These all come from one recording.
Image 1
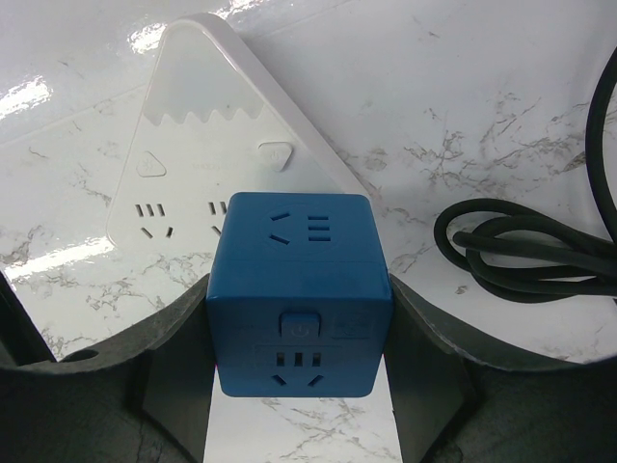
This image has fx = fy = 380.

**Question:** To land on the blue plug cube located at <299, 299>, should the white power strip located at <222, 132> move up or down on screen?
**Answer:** down

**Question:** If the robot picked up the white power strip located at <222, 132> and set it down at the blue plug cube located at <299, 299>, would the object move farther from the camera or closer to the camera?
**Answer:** closer

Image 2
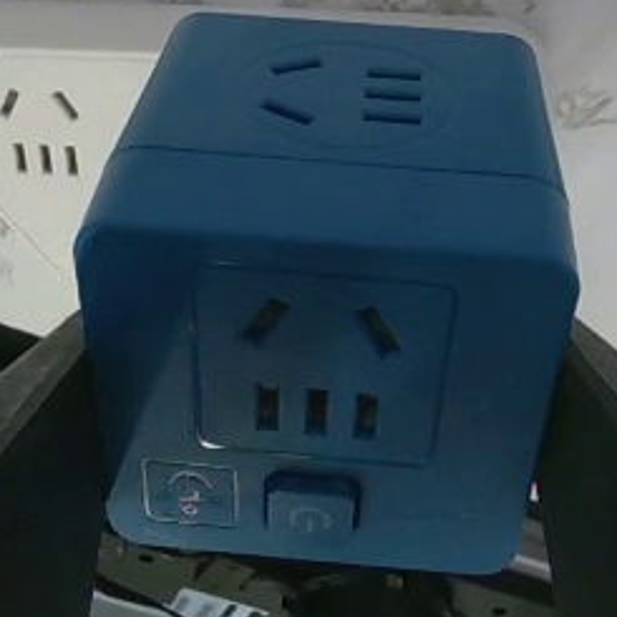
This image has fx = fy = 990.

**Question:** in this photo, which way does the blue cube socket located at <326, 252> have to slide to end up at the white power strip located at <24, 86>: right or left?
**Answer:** left

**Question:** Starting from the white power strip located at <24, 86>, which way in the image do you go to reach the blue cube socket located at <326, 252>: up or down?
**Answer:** down

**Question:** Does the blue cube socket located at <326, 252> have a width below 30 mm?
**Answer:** no

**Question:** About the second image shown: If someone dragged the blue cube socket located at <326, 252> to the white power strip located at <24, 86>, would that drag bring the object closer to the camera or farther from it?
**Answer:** farther

